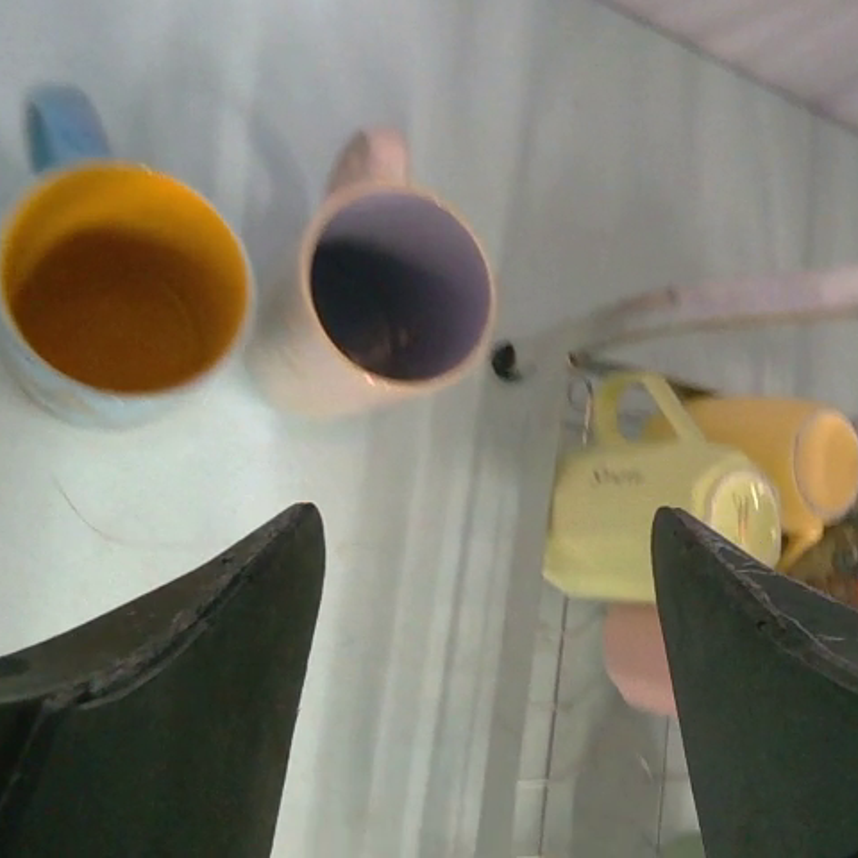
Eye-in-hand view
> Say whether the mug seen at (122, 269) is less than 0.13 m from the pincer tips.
No.
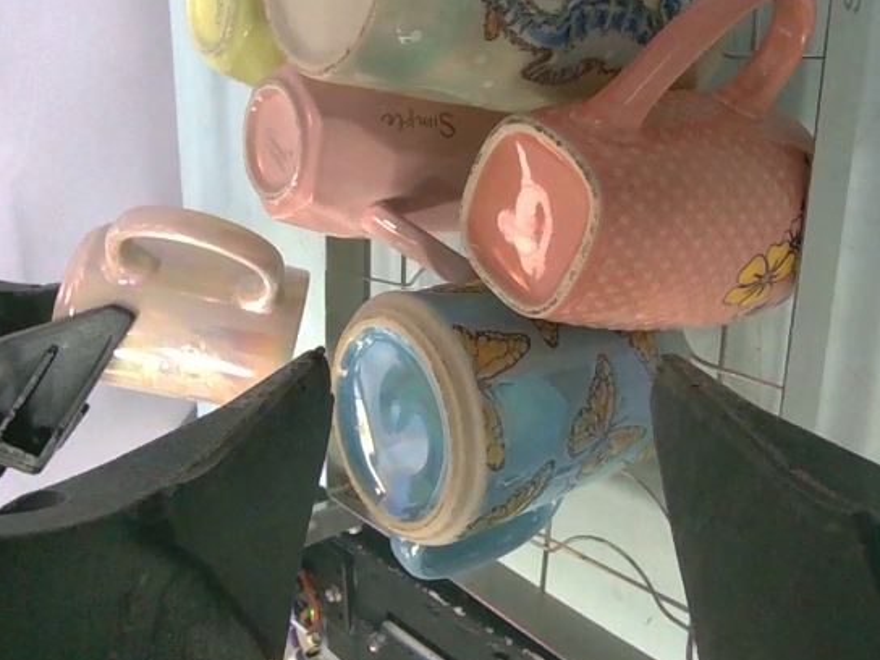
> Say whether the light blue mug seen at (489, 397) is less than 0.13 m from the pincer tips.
Yes.
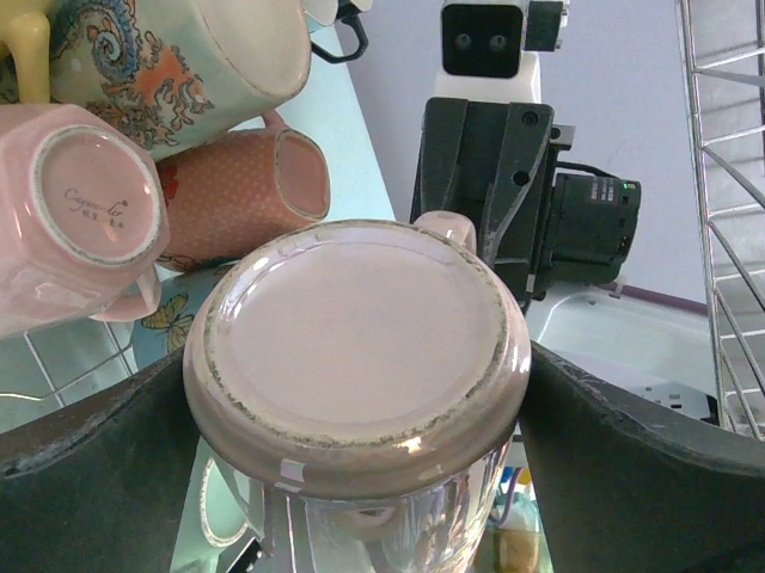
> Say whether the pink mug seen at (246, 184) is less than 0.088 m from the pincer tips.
No.
